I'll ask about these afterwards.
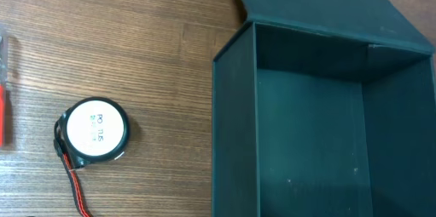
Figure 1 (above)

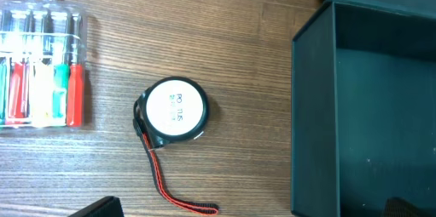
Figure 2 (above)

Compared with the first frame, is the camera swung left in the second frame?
yes
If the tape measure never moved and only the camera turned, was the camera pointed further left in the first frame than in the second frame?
no
